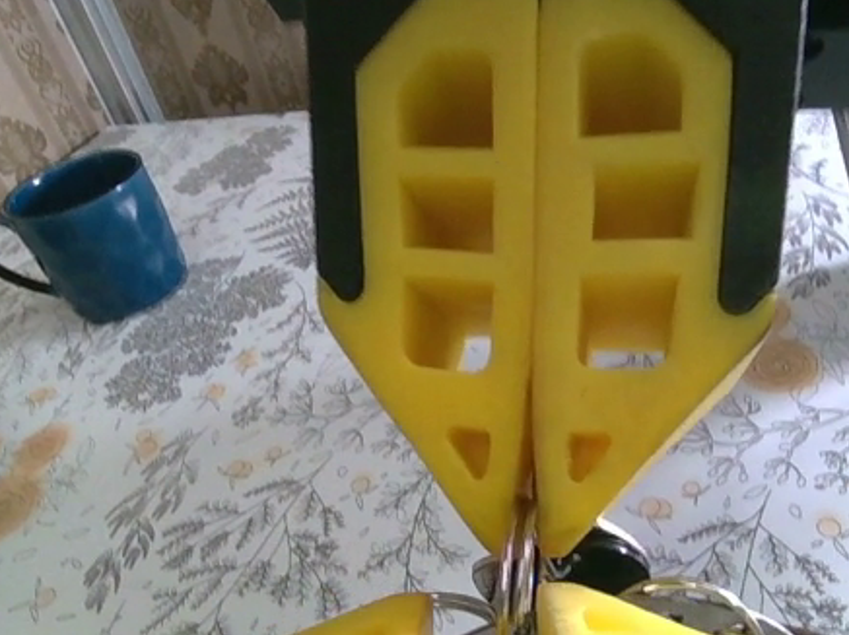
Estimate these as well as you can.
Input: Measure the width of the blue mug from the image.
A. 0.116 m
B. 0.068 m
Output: A. 0.116 m
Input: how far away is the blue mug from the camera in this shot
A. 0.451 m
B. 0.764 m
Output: A. 0.451 m
